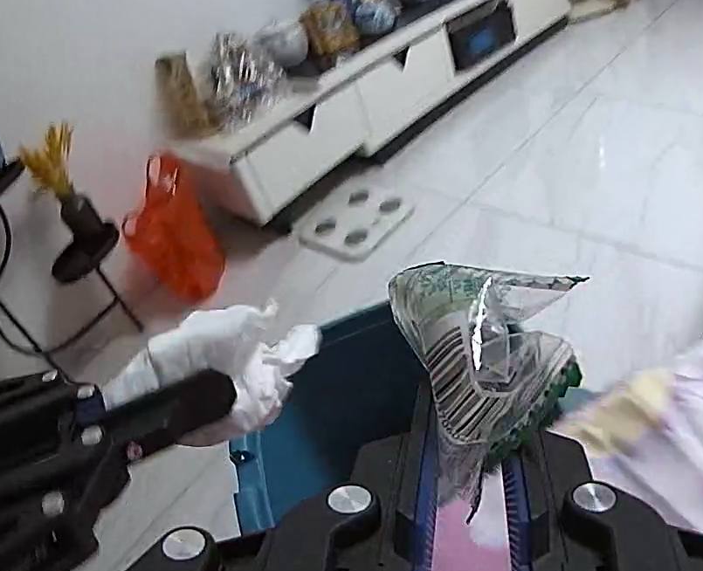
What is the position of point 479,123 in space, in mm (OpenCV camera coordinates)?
(456, -594, 1860)

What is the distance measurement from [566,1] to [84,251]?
8.070ft

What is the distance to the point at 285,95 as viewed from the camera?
163.5 cm

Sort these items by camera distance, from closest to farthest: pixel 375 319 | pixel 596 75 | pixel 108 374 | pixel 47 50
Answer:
pixel 375 319 → pixel 47 50 → pixel 108 374 → pixel 596 75

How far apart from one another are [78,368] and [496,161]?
1537mm

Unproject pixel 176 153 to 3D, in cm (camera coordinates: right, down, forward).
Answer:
(-57.6, -41.2, 163.3)

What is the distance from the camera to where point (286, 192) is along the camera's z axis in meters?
1.630

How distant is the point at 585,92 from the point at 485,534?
2005 millimetres

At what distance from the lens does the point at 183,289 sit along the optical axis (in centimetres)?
158.1

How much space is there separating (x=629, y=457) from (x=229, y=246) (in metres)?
1.698

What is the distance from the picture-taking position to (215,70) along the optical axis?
1.573 m

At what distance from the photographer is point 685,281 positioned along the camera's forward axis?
1.049m

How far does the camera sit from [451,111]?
6.569 ft

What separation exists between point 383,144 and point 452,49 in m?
0.483

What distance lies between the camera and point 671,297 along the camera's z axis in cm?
103.8

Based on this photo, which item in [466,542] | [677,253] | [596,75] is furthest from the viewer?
[596,75]

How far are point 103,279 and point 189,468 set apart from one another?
2.109 feet

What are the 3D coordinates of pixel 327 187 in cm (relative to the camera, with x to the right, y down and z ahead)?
(-8.7, -33.9, 185.4)

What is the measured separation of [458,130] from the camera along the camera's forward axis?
6.131 feet

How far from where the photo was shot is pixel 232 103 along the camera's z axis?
1.570 m

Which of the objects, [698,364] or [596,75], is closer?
[698,364]

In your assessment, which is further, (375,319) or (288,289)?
(288,289)

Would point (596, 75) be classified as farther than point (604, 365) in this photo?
Yes
